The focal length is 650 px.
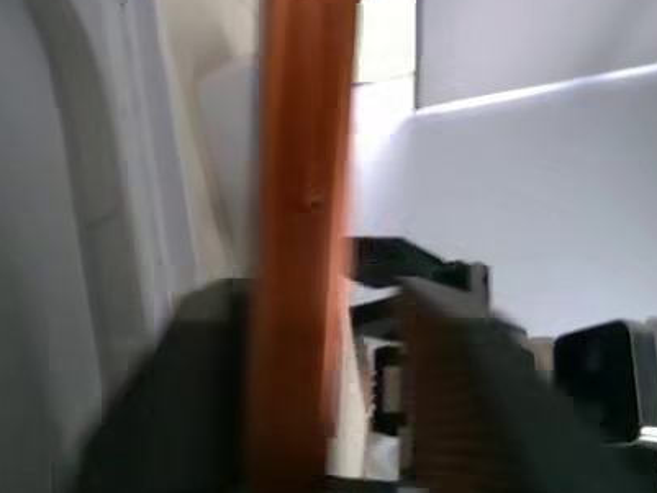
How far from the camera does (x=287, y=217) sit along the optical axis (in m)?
0.064

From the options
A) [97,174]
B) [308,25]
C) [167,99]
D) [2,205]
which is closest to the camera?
[308,25]

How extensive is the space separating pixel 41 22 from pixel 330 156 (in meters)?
0.105

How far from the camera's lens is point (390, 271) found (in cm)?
24.7

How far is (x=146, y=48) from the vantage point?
195mm

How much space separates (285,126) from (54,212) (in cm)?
8.7

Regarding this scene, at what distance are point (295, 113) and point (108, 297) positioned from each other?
0.102m

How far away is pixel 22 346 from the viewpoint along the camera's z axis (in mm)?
111

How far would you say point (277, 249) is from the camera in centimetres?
6.4

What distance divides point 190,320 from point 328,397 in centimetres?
1.9

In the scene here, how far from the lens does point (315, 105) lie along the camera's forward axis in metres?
0.062

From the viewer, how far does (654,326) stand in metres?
0.236

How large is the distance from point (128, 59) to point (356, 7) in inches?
5.42

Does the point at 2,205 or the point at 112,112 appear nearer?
the point at 2,205

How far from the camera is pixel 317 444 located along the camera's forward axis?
67 mm

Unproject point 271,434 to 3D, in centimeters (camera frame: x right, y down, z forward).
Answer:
(-0.6, 1.9, 6.6)

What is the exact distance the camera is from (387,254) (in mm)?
241

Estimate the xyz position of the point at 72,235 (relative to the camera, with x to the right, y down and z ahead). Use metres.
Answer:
(-0.056, -0.002, 0.137)

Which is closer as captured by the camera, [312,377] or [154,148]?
[312,377]

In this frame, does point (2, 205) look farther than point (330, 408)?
Yes

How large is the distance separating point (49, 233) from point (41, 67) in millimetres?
37

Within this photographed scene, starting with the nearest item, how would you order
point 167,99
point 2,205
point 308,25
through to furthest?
1. point 308,25
2. point 2,205
3. point 167,99

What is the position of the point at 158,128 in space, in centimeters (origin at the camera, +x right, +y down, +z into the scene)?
(-5.2, -3.6, 19.2)
